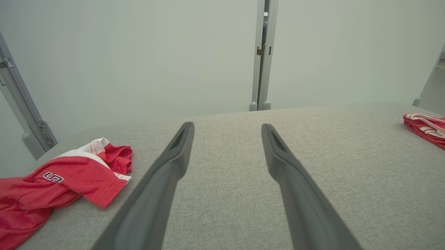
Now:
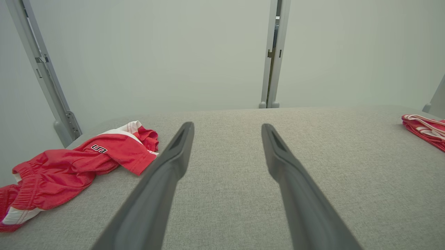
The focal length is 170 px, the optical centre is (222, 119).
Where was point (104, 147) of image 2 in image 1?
[60, 174]
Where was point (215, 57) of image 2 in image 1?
[201, 56]
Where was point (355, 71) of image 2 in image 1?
[346, 66]
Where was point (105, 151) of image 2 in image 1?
[61, 180]
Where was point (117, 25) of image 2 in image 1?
[89, 24]
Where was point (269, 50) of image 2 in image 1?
[259, 48]
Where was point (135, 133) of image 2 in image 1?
[101, 153]
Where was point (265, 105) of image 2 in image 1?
[256, 106]
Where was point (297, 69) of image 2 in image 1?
[287, 66]
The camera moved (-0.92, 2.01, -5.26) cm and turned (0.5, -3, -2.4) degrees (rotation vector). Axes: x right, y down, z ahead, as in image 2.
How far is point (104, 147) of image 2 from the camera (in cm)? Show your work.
Same point in image 1: (60, 174)
Lens distortion: too large to triangulate
Depth by eye ≈ 27.2 cm
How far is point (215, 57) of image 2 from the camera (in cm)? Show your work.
Same point in image 1: (201, 56)
Lens distortion: small
Corrected for the turn = (201, 56) rotated by (-0.5, 3, 2.4) degrees = (213, 57)
Parallax in x = 213 - 215 = -2 px, too small to triangulate
Depth by eye ≈ 78.5 cm
